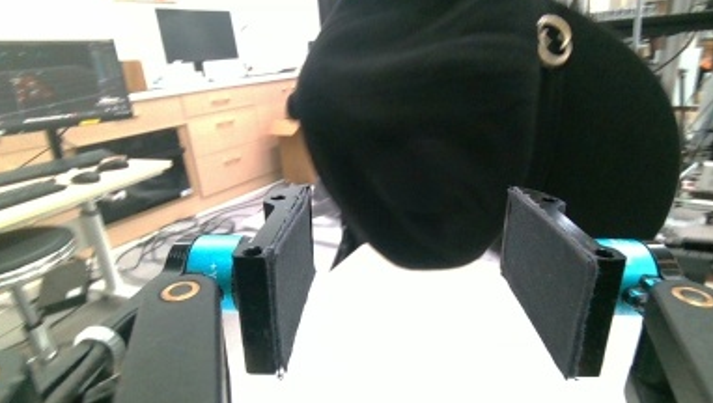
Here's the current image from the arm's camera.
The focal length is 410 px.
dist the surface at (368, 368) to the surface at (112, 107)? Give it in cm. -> 160.7 centimeters
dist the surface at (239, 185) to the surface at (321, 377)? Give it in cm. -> 270.2 centimeters
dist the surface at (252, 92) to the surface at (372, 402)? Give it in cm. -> 289.9 centimeters
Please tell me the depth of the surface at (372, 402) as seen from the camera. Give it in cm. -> 42.7 centimeters
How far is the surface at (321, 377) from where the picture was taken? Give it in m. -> 0.464 meters
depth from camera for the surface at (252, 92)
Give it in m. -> 3.024 meters
